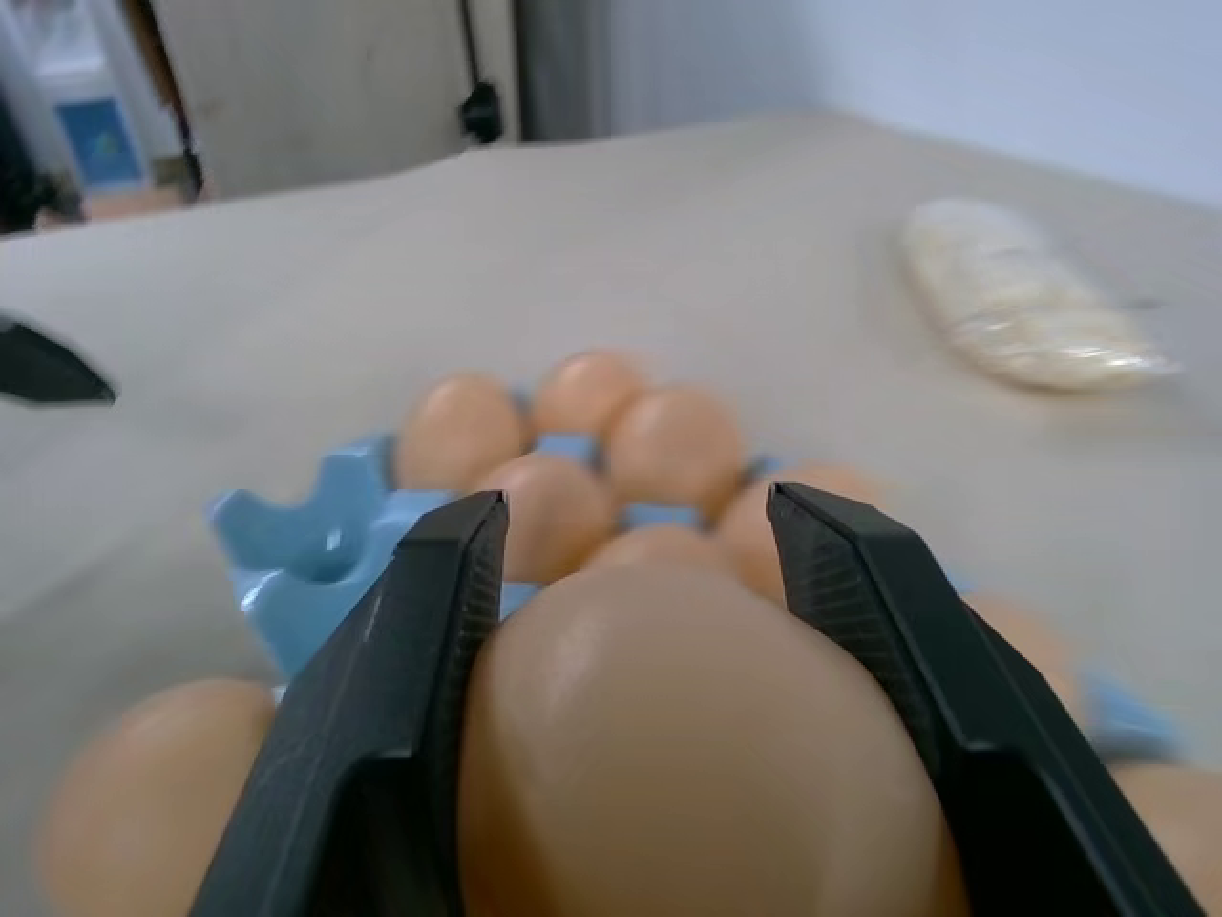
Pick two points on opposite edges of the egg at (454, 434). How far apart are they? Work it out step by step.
Real span ≈ 4.2 cm
Edges: (394, 471), (513, 398)
Apparent span = √((513 − 394)² + (471 − 398)²) = 140 px
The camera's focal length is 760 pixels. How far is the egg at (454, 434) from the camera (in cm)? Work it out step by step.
Depth = focal length × real span / apparent span = 760 × 4.2 / 140 = 22.8 cm
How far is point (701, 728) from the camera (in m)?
0.061
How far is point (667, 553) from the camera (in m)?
0.158
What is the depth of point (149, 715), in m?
0.141
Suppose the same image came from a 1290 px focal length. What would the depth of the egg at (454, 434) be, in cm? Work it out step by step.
Depth = focal length × real span / apparent span = 1290 × 4.2 / 140 = 38.7 cm
